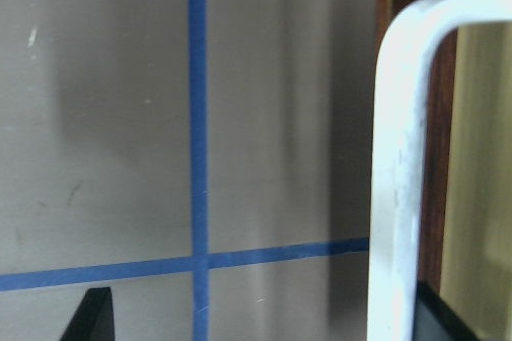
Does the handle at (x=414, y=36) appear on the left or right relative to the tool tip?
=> right
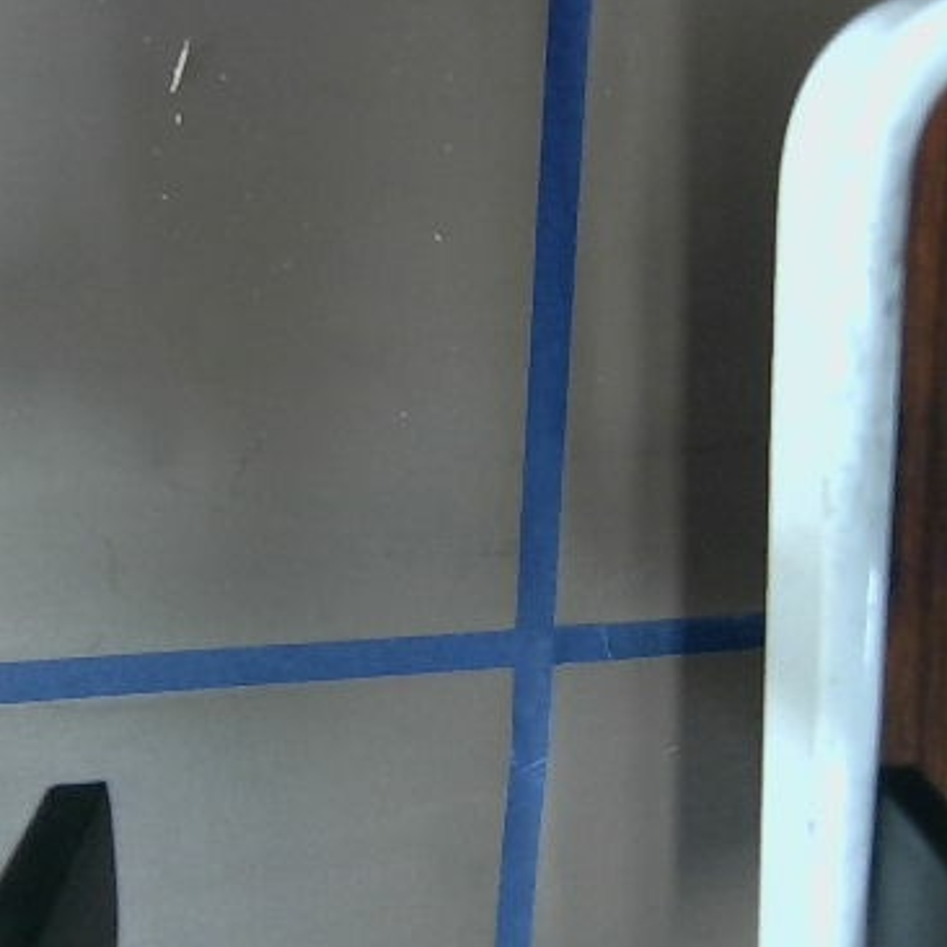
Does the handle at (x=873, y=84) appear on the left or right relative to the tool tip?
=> right
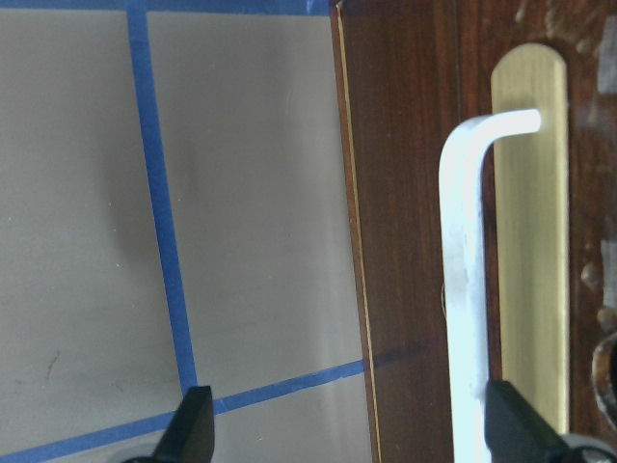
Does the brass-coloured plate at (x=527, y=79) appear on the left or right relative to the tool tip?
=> right
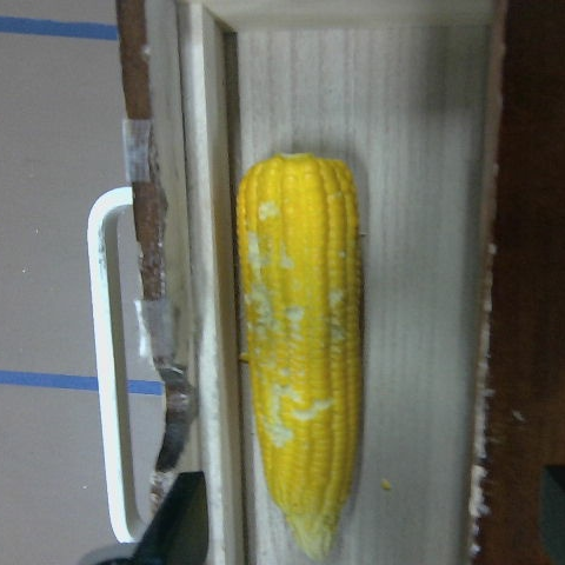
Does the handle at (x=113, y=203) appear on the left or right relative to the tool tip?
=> left
